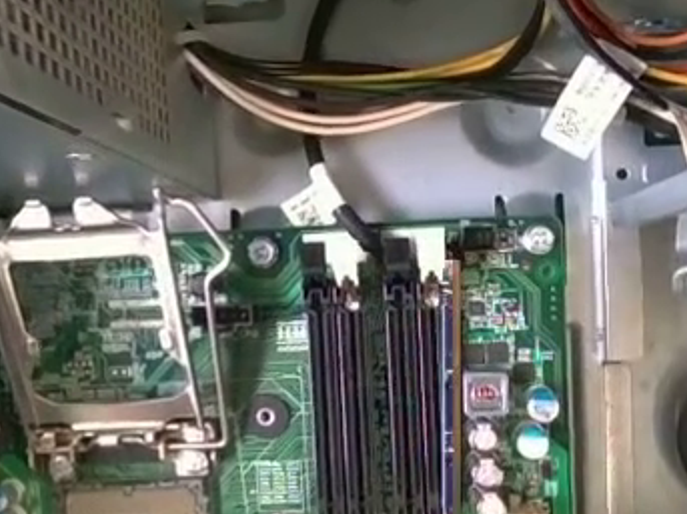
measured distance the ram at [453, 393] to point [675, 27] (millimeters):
106
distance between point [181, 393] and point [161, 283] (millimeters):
31
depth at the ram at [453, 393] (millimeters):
196
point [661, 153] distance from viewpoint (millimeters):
207
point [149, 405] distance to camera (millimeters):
204
